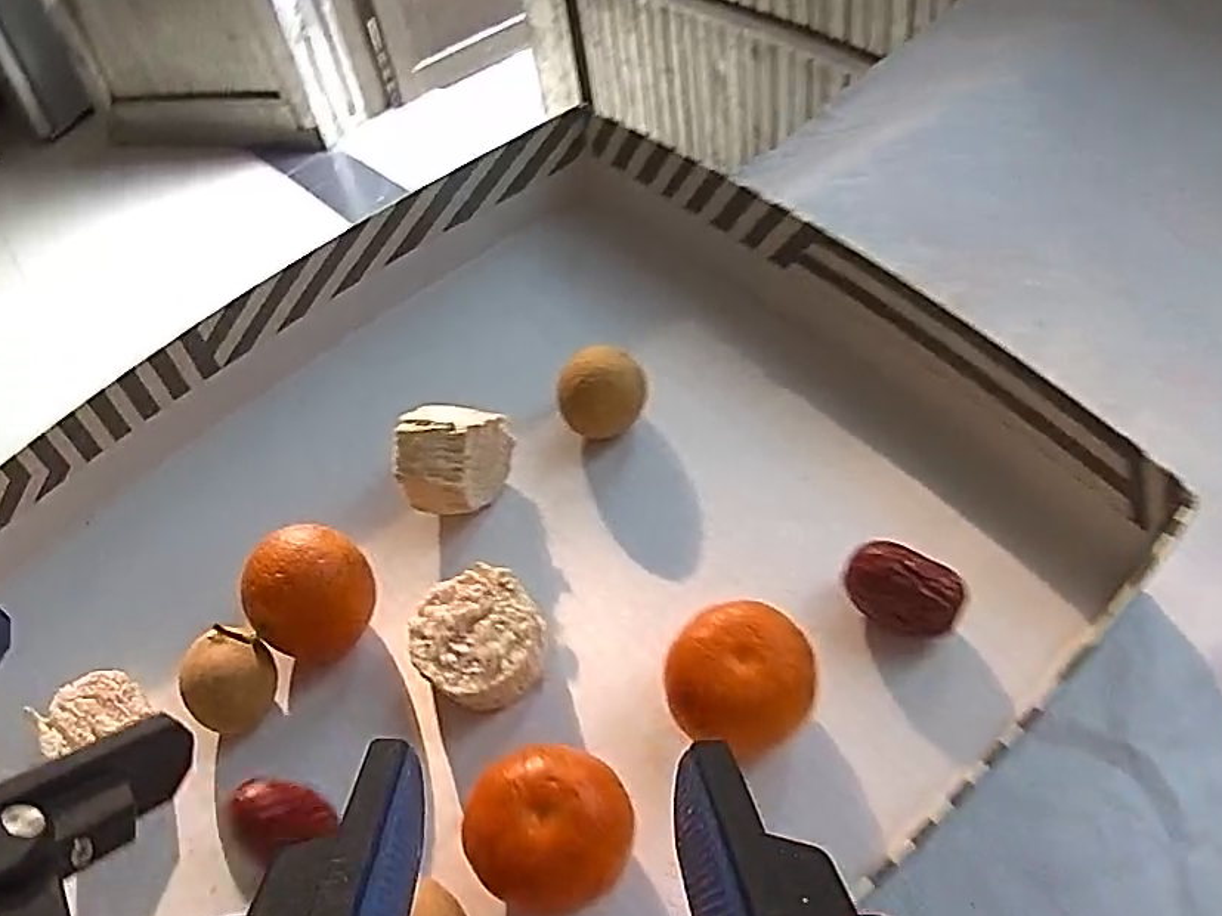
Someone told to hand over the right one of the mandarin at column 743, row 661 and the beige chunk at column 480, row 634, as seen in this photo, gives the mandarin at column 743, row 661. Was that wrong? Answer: No
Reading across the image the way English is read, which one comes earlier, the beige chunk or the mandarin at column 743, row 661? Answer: The beige chunk
